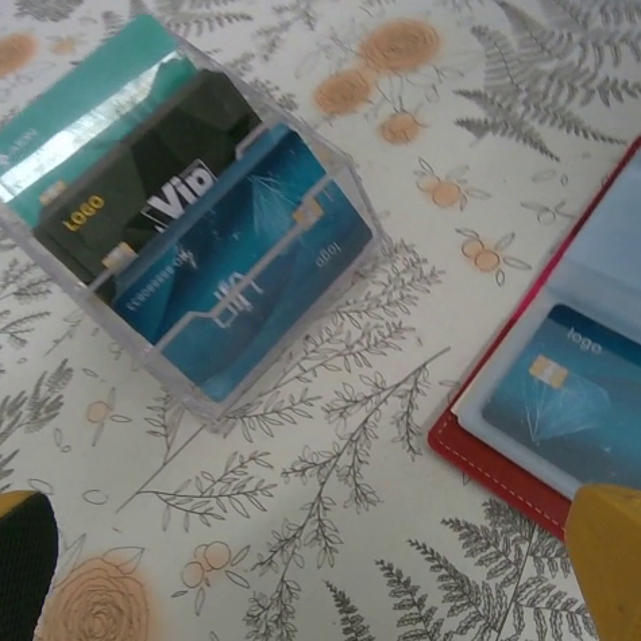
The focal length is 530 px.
1. I need to center on the red card holder near [497, 472]. Shift left or right?
Right
2. Checking: how far is the red card holder near [497, 472] from my camera right now?
0.173 m
3. The blue credit card near [607, 410]: left or right of the hand?
Right
